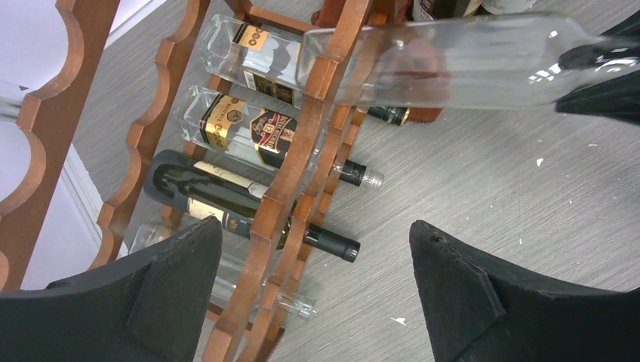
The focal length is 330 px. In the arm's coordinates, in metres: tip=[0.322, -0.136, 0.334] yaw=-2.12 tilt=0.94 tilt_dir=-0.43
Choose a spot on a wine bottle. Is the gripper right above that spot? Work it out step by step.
Wine bottle: at (250, 56)
Spot straight below the gripper: (356, 208)
Error right in the picture ≈ -0.127 m
Error up in the picture ≈ 0.193 m
Picture right, in the arm's axes = (cos(yaw), sin(yaw)) = (cos(-2.12), sin(-2.12)) = (-0.522, -0.853)
Picture up, in the arm's axes = (-sin(yaw), cos(yaw)) = (0.853, -0.522)
Move = error right × picture right + error up × picture up = -0.127 × (-0.522, -0.853) + 0.193 × (0.853, -0.522) = (0.231, 0.008) m
New position = tip + move = (0.322, -0.136) + (0.231, 0.008) = (0.553, -0.128) m
Distance to move = √(0.231² + 0.008²) = 0.231 m
Lined up (within 0.02 m)? 0.231 ≥ 0.02, so no
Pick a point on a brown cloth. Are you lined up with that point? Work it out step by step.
Brown cloth: at (325, 18)
Spot straight below the gripper: (356, 208)
Error right in the picture ≈ -0.037 m
Error up in the picture ≈ 0.264 m
Picture right, in the arm's axes = (cos(yaw), sin(yaw)) = (cos(-2.12), sin(-2.12)) = (-0.522, -0.853)
Picture up, in the arm's axes = (-sin(yaw), cos(yaw)) = (0.853, -0.522)
Move = error right × picture right + error up × picture up = -0.037 × (-0.522, -0.853) + 0.264 × (0.853, -0.522) = (0.245, -0.106) m
New position = tip + move = (0.322, -0.136) + (0.245, -0.106) = (0.567, -0.242) m
Distance to move = √(0.245² + (-0.106)²) = 0.267 m
Lined up (within 0.02 m)? 0.267 ≥ 0.02, so no
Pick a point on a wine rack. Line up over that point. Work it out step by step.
Wine rack: at (59, 98)
Spot straight below the gripper: (356, 208)
Error right in the picture ≈ -0.218 m
Error up in the picture ≈ 0.092 m
Picture right, in the arm's axes = (cos(yaw), sin(yaw)) = (cos(-2.12), sin(-2.12)) = (-0.522, -0.853)
Picture up, in the arm's axes = (-sin(yaw), cos(yaw)) = (0.853, -0.522)
Move = error right × picture right + error up × picture up = -0.218 × (-0.522, -0.853) + 0.092 × (0.853, -0.522) = (0.192, 0.138) m
New position = tip + move = (0.322, -0.136) + (0.192, 0.138) = (0.514, 0.002) m
Distance to move = √(0.192² + 0.138²) = 0.236 m
Lined up before moving (within 0.02 m)? 0.236 ≥ 0.02, so no
